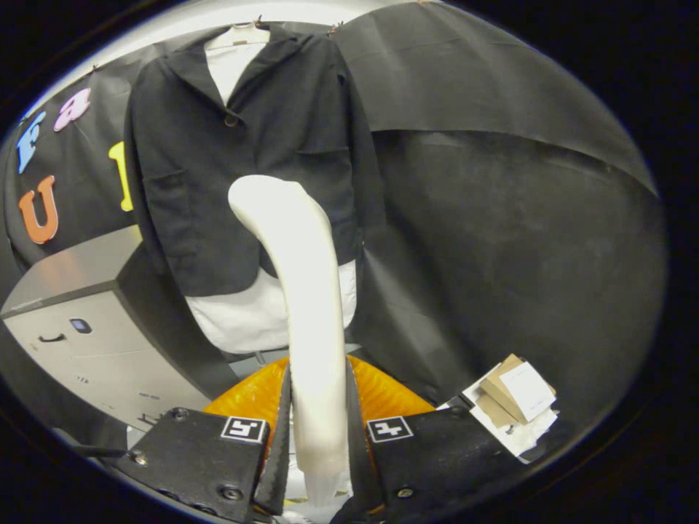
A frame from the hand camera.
How far from the camera would you say the black jacket at column 247, row 160 is, in mm?
304 mm

Now determine: the point at column 392, row 170 or the white shirt at column 247, row 316, which is farther from the camera?
The point at column 392, row 170

the depth at the point at column 368, row 158, in mm?
407 mm

Tell me whether the point at column 269, row 413 is closer to the camera than the point at column 261, row 97. Return a boolean.
True

i need the depth for the point at column 196, row 237
Measure in mm.
313 mm

camera to the point at column 237, row 348 distance pls
Measure in mm.
420 mm

